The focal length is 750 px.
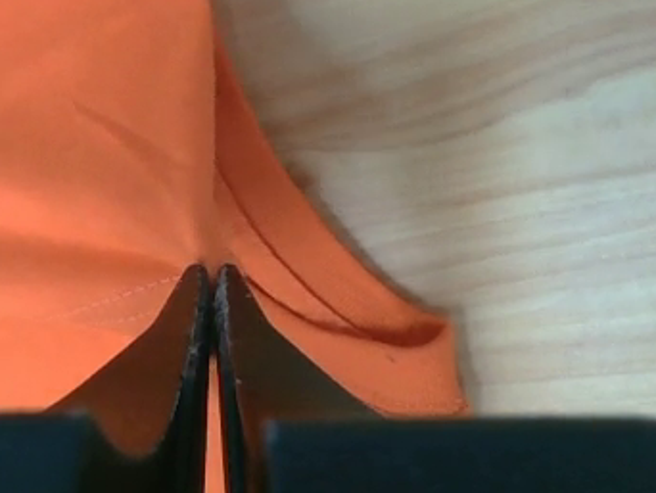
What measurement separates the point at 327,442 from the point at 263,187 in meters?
0.17

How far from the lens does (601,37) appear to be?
18.1 centimetres

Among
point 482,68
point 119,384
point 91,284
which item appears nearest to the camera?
point 119,384

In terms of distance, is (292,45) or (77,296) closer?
(292,45)

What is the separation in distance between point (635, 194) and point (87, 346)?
0.16 metres

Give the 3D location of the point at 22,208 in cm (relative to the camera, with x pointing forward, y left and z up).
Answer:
(21.1, 9.1, 1.1)

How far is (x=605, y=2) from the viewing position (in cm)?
17.9

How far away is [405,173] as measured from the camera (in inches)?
7.86

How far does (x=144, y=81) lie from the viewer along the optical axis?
0.20m

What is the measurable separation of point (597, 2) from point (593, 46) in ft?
0.03

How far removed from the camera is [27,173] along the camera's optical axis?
209 millimetres

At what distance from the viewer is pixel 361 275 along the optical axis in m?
0.21

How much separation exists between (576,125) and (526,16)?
29 mm

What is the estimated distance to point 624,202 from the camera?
192mm

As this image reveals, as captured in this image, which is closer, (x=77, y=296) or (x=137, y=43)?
(x=137, y=43)

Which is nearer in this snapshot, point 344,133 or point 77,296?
point 344,133

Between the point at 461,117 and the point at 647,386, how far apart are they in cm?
8.4

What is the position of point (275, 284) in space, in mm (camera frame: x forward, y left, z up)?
(212, 15, -11)

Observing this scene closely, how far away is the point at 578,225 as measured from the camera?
195 mm

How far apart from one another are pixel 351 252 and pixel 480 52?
62mm

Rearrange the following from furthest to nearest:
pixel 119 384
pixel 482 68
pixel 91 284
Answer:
pixel 91 284 > pixel 482 68 > pixel 119 384

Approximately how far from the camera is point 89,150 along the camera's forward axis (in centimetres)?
20.6

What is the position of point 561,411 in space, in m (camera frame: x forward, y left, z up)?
(0.212, -0.061, -0.043)
